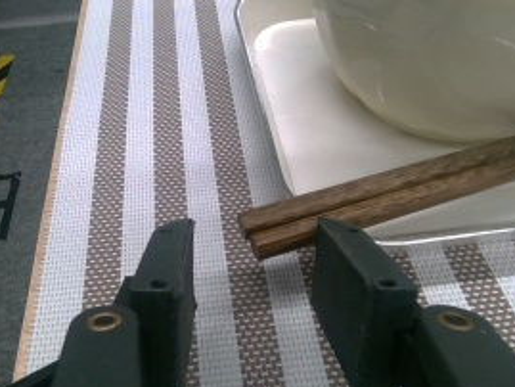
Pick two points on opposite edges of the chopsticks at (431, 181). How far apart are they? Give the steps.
Real size ≈ 1.1 cm
Edges: (426, 161), (438, 204)
Size in the image = √((438 - 426)² + (204 - 161)²) = 45 px
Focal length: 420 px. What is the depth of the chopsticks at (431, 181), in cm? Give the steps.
Distance = focal length × real size / size in the image = 420 × 1.1 / 45 = 10.3 cm
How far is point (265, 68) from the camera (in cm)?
18.4
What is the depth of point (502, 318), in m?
0.117
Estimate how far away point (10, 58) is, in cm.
128.0
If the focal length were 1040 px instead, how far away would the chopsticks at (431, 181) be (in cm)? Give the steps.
Distance = focal length × real size / size in the image = 1040 × 1.1 / 45 = 25.4 cm
